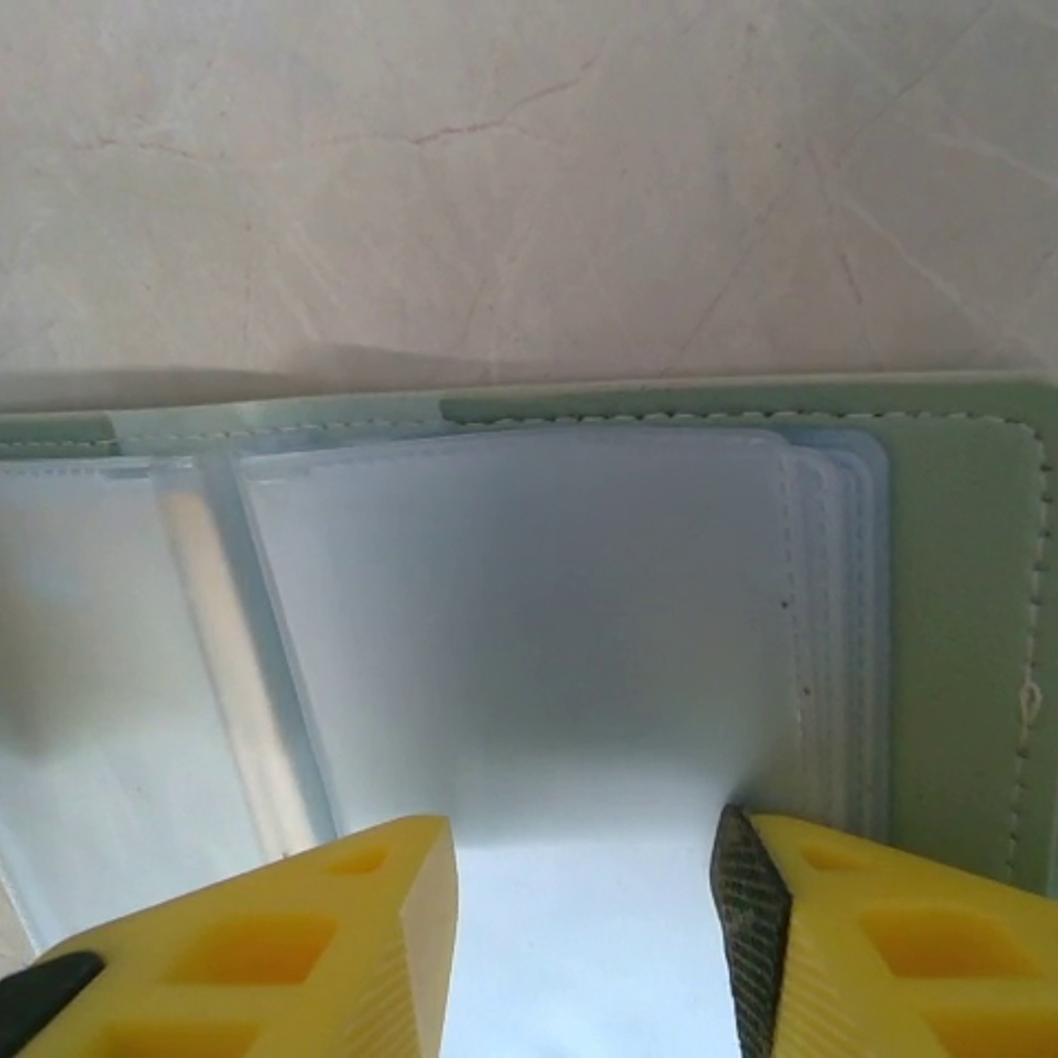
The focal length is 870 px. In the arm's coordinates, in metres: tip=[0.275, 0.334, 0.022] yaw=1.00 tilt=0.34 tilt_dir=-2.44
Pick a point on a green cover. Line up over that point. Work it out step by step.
Green cover: pixel (990, 450)
Where the gripper would land: (601, 843)
Gap right in the image ~ 0.033 m
Gap up in the image ~ 0.046 m
Image right, in the arm's axes = (cos(yaw), sin(yaw)) = (cos(1.00), sin(1.00)) = (0.540, 0.841)
Image up, in the arm's axes = (-sin(yaw), cos(yaw)) = (-0.841, 0.540)
Move = gap right * image right + gap up * image up = 0.033 * (0.540, 0.841) + 0.046 * (-0.841, 0.540) = (-0.021, 0.053) m
Target = tip + move = (0.275, 0.334) + (-0.021, 0.053) = (0.254, 0.387) m
Length of the move = sqrt((-0.021)**2 + 0.053**2) = 0.057 m
Lined up already (within 0.02 m)? 0.057 >= 0.02, so no
